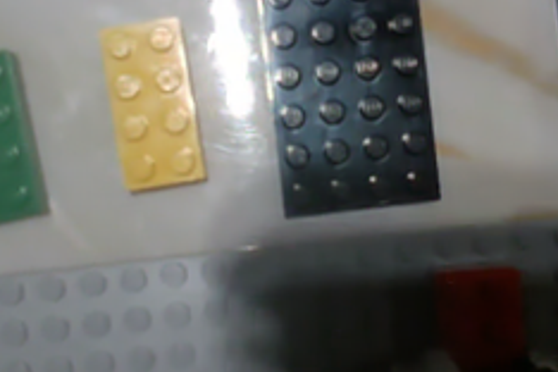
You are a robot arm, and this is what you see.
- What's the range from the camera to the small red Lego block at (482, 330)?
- ~21.4 centimeters
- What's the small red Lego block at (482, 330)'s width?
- ~1.6 centimeters
